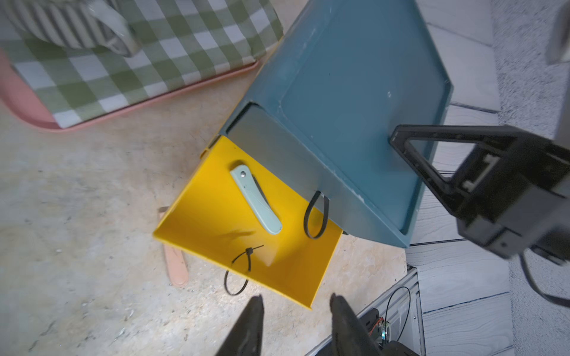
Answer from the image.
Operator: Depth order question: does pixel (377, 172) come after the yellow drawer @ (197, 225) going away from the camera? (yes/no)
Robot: no
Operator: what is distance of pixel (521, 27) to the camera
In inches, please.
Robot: Around 14.9 in.
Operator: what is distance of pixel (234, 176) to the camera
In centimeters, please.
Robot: The camera is 24.0 cm from pixel (234, 176).
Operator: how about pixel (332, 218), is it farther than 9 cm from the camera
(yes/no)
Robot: yes
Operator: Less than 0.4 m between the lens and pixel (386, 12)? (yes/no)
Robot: yes
